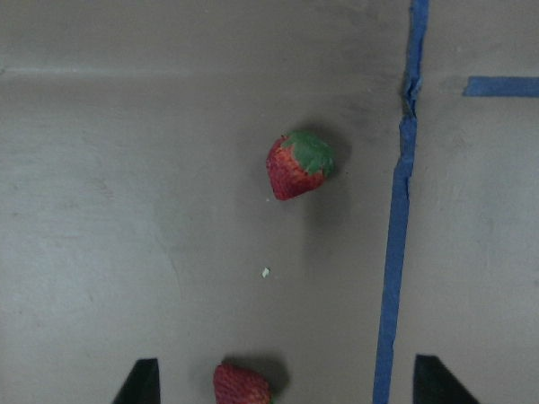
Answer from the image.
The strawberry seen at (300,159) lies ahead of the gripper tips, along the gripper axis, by 4.3 cm.
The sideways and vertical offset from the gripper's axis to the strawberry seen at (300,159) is 1.0 cm right and 8.1 cm up.
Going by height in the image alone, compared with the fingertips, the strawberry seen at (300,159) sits higher.
